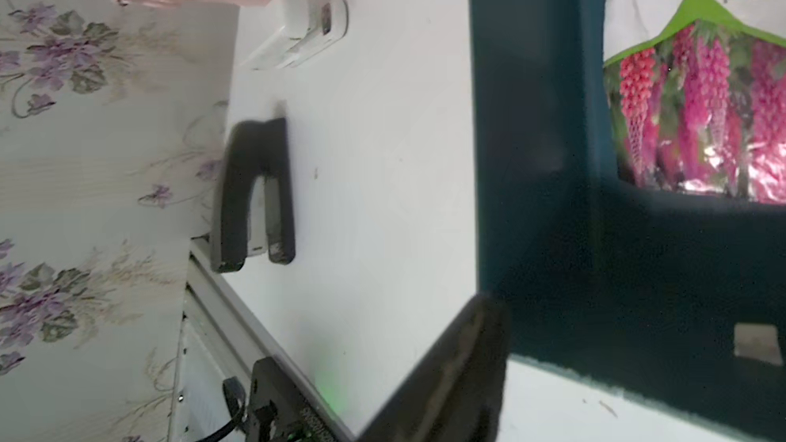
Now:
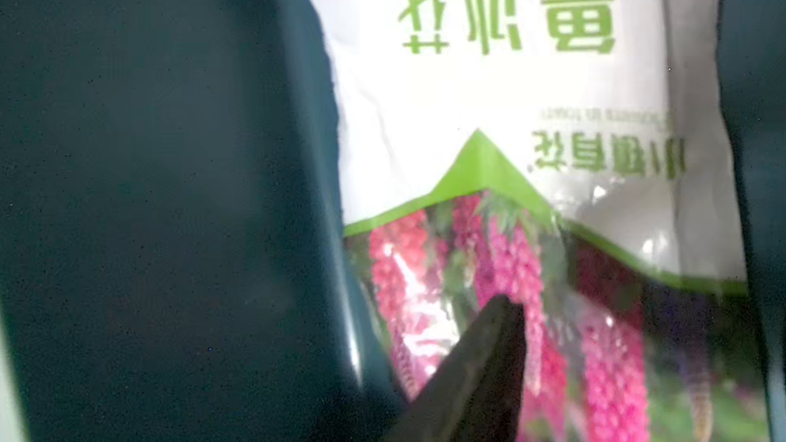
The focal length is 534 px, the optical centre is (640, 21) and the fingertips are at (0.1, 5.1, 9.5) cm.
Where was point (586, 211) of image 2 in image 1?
[758, 19]
